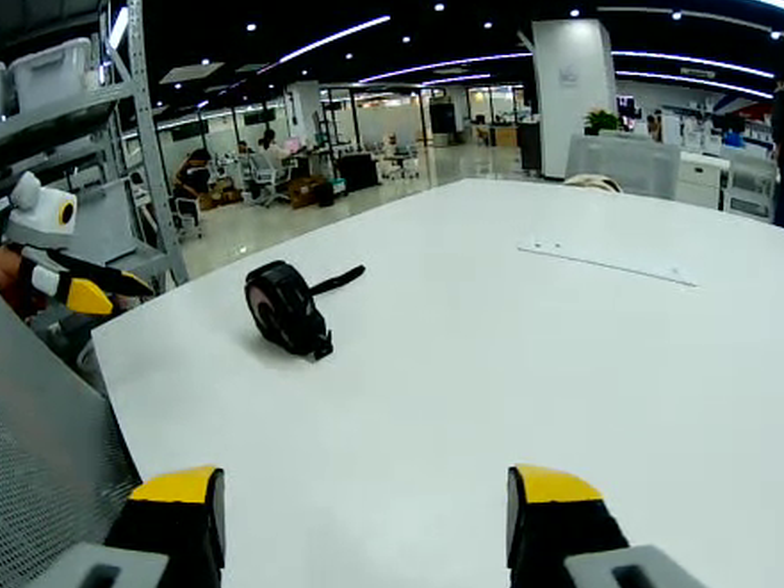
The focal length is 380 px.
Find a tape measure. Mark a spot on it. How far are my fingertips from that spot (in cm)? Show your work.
Where the fingertips would meet: at (378, 469), depth ≈ 12.5 cm
Tape measure: at (287, 309), depth ≈ 35.7 cm
Forward = object depth - fingertip depth = 35.7 - 12.5 = 23.2 cm
Right of the fingertips ≈ -8.0 cm
Down from the fingertips ≈ -5.0 cm
Straight-line distance = √(forward² + right² + down²) = √(23.2² + (-8.0)² + (-5.0)²) = 25.0 cm
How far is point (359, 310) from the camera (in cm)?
45.0
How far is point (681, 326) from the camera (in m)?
0.302
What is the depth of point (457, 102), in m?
5.405
